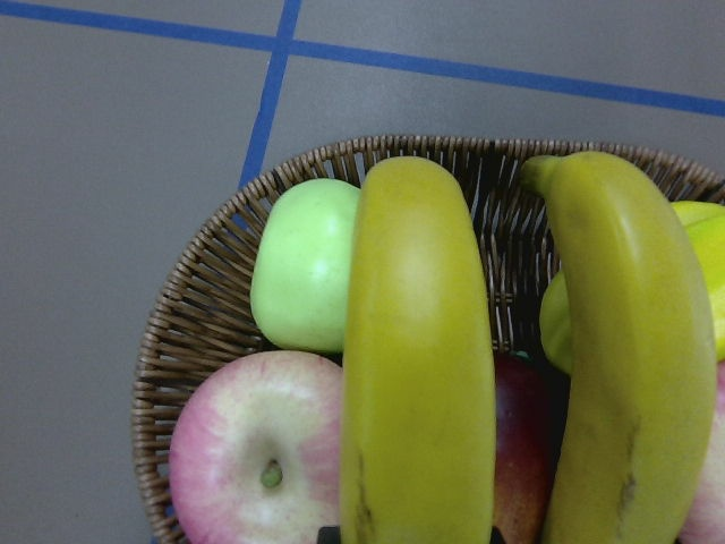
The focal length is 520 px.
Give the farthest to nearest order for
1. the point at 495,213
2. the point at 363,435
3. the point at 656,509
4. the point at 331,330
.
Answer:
the point at 495,213 > the point at 331,330 > the point at 656,509 > the point at 363,435

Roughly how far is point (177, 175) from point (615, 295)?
0.755ft

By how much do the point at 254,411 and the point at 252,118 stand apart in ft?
0.585

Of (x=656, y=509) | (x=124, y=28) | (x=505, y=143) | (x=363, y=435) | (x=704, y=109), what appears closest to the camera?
(x=363, y=435)

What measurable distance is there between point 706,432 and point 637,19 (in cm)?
24.9

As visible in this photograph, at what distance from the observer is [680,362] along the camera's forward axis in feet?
0.508

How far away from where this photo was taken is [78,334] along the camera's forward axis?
0.890 feet

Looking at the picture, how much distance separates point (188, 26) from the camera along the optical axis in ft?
1.020

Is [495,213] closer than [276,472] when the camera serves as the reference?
No

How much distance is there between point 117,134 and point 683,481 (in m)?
0.309

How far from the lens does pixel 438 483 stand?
12.6 centimetres

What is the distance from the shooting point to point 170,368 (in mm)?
231

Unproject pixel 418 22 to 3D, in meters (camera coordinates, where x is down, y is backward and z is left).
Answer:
(-0.146, -0.307, -0.033)

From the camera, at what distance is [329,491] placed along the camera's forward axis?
177 millimetres

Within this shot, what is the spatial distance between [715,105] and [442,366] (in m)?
0.267

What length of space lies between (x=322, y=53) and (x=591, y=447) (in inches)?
9.77

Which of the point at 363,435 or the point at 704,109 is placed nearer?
the point at 363,435

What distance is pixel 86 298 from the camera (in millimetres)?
276

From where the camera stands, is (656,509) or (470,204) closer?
(656,509)

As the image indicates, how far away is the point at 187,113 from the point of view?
0.298m

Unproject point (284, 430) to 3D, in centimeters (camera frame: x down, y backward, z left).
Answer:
(5.6, -18.2, 2.7)

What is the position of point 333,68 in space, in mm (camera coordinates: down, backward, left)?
(-117, -302, 17)

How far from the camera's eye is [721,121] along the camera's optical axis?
28.9 cm
